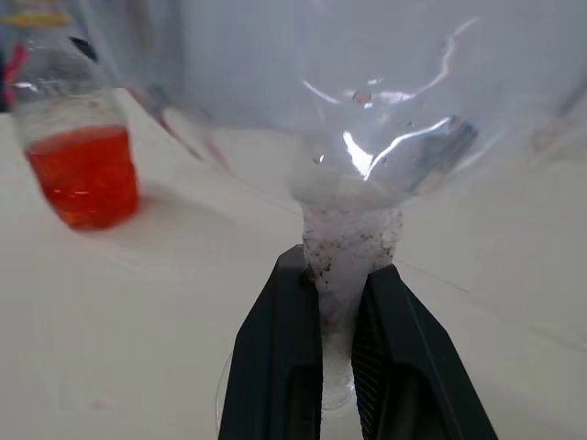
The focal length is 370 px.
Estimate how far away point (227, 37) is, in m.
0.074
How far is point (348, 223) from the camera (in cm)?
6.7
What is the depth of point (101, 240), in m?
0.277
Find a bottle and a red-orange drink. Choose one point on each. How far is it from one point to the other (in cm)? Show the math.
Bottle: pixel (71, 132), depth ≈ 23.9 cm
Red-orange drink: pixel (80, 187), depth ≈ 25.6 cm
Gap in the image plane ≈ 3.5 cm
Depth gap = 25.6 - 23.9 = 1.7 cm
Straight-line distance = sqrt(gap in the image plane^2 + depth gap^2) = sqrt(3.5^2 + 1.7^2) = 3.9 cm
